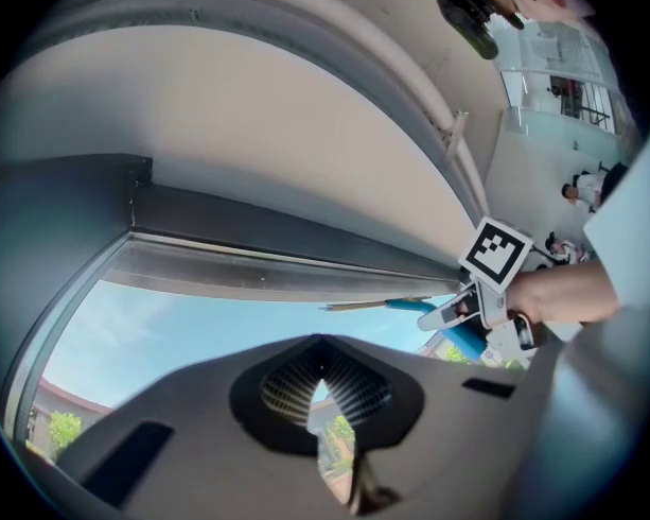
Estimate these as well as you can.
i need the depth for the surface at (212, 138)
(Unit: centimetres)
About 18.7 centimetres from the camera.

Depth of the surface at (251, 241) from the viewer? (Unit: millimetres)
About 267 millimetres from the camera.

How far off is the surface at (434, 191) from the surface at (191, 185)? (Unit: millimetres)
696 millimetres

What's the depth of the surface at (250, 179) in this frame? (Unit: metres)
Maybe 0.253 metres.

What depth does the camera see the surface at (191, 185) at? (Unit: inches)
8.3 inches.

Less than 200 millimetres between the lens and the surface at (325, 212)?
no

